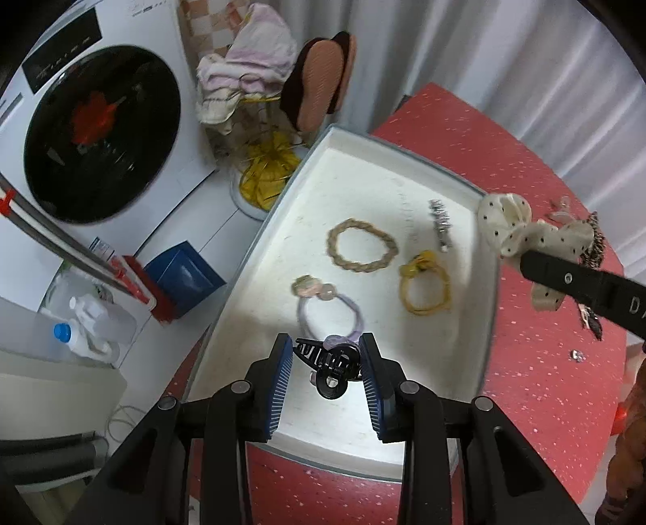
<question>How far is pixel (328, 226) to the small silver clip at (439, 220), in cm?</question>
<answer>12.0</answer>
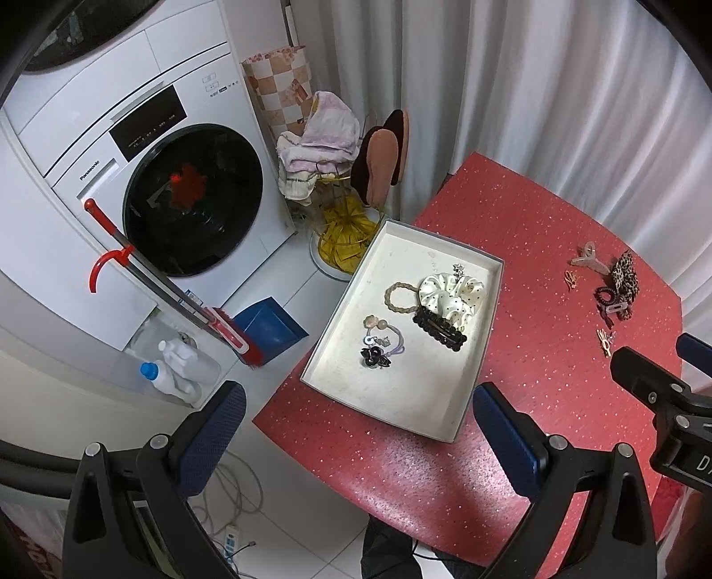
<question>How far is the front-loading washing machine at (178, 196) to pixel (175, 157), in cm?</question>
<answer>11.8</answer>
